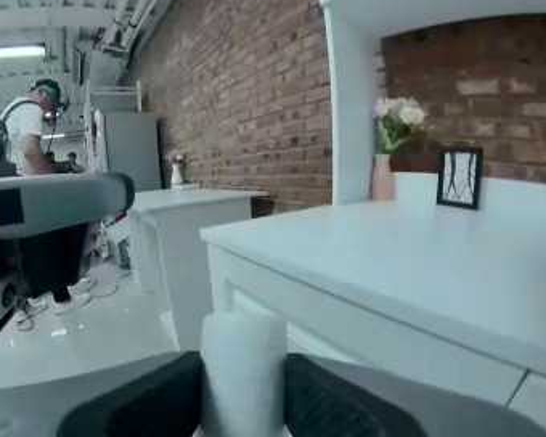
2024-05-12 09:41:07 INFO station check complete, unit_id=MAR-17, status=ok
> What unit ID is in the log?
The unit ID in the log is MAR-17.
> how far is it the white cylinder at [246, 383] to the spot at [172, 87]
2.567 m
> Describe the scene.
A gripper holds a white cylinder in front of white furniture along a brick wall. Flowers in a pink vase and a black picture frame sit on the nearest white surface. In the background on the left, a person in a cap and white shirt stands on a shiny pale floor.
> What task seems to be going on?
Moving a white cylinder with a gripper
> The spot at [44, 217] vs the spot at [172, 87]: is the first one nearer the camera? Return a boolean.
true
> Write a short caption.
Gripper holding a white cylinder near white furniture
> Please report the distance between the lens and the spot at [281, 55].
1.098 m
